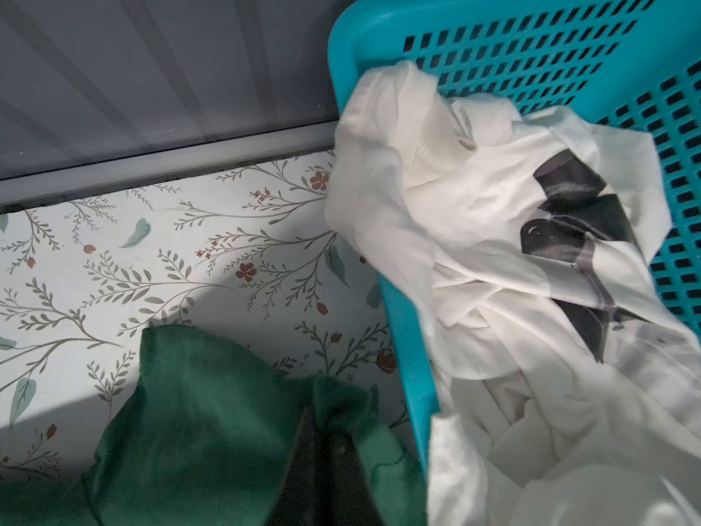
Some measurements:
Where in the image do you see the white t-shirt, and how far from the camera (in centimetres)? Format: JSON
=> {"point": [490, 273], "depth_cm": 22.0}
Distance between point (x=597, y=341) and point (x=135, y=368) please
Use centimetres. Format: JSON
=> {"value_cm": 33.1}
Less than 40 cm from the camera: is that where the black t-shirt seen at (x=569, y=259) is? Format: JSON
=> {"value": null}
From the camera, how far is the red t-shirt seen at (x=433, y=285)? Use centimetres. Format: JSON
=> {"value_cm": null}
